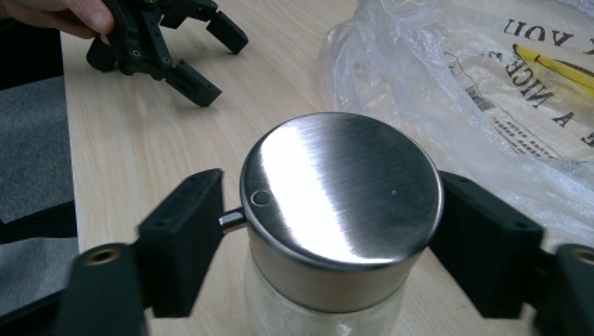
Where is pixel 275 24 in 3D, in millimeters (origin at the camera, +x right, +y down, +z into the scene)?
(-26, -178, 378)

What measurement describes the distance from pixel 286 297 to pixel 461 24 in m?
0.381

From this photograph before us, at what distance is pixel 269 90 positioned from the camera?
0.287m

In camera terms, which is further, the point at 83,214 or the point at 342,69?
the point at 342,69

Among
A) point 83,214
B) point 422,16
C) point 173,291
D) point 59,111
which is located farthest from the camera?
point 59,111

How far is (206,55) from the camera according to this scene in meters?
0.328

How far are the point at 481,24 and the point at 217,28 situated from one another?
0.918 feet

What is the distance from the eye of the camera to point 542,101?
0.269 meters

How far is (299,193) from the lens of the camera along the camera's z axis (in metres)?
0.063

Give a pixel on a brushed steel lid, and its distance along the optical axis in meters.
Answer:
(343, 185), 0.066 meters

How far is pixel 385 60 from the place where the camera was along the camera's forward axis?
7.80 inches

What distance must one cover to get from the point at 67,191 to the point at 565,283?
1.186 meters

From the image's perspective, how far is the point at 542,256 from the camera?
2.51 inches

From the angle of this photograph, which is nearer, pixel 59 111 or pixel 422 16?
pixel 422 16

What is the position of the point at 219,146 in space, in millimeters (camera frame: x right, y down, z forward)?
(-61, -17, 239)

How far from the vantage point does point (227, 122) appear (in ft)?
0.845

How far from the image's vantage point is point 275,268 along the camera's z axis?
6.3 cm

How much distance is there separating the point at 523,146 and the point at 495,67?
0.088 m
